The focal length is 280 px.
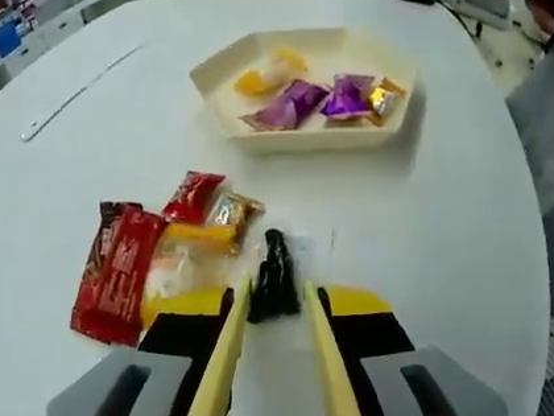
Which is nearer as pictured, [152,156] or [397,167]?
[397,167]

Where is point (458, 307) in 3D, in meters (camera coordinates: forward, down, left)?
(0.130, 0.061, -0.104)

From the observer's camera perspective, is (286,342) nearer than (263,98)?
Yes

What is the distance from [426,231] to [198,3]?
2.388 ft

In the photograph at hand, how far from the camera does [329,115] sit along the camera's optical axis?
203 millimetres

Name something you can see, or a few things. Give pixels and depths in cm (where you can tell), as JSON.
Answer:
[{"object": "dark snack", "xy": [276, 272], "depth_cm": 15.4}, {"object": "tabletop", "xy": [27, 200]}]

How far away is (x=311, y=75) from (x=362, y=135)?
4.98 inches

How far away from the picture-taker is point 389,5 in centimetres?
43.7

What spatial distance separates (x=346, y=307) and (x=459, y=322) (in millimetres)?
93

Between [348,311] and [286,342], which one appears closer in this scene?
[348,311]

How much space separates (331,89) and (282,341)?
203 mm

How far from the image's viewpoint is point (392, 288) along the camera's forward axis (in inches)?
5.65

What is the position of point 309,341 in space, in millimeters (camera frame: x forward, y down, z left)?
(133, 70, -17)

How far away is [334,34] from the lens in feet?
0.917

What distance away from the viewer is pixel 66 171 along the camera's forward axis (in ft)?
0.732

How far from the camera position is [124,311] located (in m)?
0.130

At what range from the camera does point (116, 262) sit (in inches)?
5.56

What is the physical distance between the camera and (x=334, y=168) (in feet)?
0.644
